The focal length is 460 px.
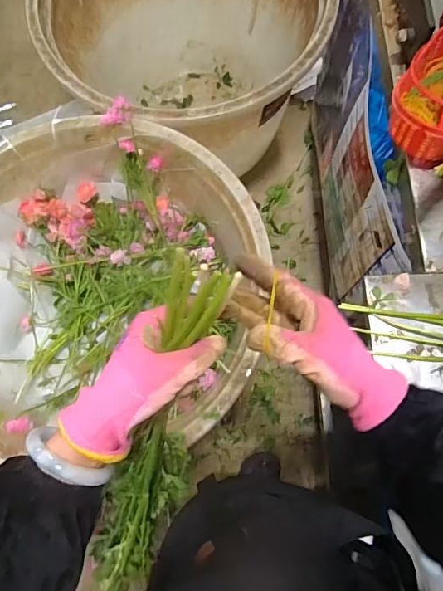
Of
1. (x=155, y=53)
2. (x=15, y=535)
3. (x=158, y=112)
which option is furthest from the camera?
(x=155, y=53)

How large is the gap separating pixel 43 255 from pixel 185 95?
886 millimetres

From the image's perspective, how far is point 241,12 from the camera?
4.919ft

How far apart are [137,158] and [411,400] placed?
84.9 centimetres

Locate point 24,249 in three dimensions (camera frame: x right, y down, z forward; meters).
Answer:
(-0.482, -0.113, 1.125)

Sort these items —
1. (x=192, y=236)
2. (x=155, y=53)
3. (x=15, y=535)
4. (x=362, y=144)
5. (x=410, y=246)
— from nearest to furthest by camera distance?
(x=15, y=535) → (x=410, y=246) → (x=362, y=144) → (x=192, y=236) → (x=155, y=53)

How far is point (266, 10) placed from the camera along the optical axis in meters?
1.456

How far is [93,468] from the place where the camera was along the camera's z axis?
13.29 inches

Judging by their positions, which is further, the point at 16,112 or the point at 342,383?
the point at 16,112

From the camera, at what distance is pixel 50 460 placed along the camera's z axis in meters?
0.324

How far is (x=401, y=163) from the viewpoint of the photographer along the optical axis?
74.7cm

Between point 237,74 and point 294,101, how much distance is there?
0.240 meters

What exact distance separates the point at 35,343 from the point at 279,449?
751mm

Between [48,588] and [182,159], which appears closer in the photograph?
[48,588]

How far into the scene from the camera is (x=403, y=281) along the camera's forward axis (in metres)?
0.672

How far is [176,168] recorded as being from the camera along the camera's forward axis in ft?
3.423

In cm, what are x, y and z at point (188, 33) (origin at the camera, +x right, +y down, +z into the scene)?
(-11.8, -94.4, 164.5)

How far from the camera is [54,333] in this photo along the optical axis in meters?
1.136

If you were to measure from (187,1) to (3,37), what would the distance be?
812mm

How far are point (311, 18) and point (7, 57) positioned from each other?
124.4cm

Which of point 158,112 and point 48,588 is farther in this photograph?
point 158,112

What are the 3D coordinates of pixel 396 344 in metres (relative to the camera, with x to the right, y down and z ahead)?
(0.244, 0.069, 0.648)

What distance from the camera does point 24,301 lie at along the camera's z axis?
1.098 metres
